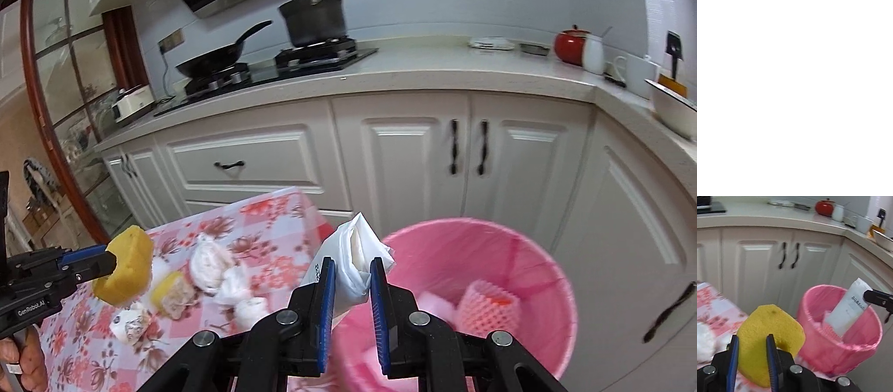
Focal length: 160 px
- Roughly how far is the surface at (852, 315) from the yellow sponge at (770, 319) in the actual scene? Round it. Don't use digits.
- Seventeen centimetres
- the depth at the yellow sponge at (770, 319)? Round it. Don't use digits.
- Thirteen centimetres
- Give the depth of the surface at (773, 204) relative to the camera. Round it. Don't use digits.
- Ninety-four centimetres
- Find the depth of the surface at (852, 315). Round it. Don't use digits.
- Twenty-five centimetres
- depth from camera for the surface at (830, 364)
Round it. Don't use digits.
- Thirty-three centimetres
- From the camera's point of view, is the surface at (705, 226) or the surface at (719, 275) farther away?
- The surface at (719, 275)
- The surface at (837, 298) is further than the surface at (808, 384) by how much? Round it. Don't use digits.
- Forty-three centimetres
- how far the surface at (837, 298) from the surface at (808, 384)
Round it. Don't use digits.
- Forty-five centimetres
